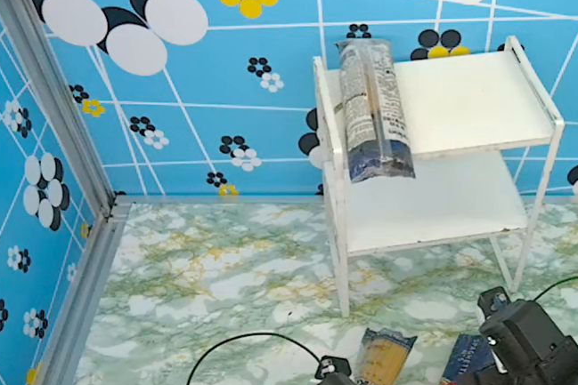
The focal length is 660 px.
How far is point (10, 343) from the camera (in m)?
1.069
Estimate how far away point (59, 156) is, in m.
1.129
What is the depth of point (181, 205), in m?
1.227
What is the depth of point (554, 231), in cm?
118.2
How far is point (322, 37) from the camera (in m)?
1.019
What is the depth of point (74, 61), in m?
1.036
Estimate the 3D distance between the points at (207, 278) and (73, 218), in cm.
29.0
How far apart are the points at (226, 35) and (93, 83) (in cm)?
24.4
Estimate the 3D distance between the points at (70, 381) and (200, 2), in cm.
60.6
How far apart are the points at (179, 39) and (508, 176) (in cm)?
56.0
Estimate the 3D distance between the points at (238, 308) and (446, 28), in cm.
55.7
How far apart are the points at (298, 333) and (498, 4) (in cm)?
58.9
